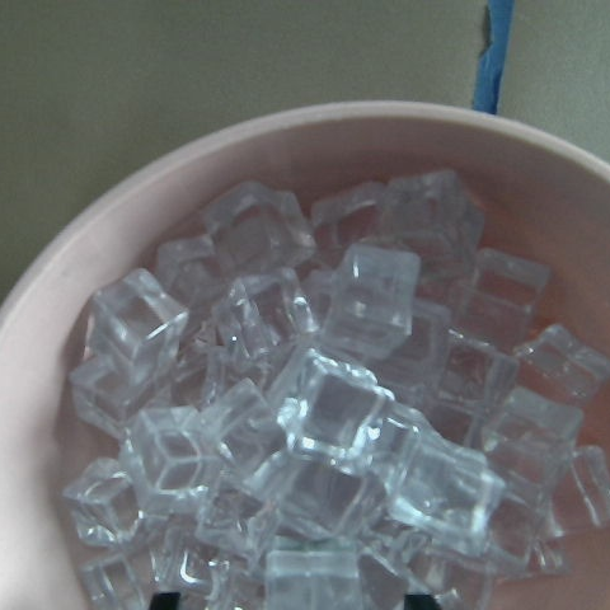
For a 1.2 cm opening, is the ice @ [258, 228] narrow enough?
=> No.
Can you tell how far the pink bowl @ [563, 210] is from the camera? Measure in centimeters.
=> 14.9
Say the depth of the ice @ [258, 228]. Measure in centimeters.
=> 16.7
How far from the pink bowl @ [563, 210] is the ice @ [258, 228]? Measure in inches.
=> 3.1
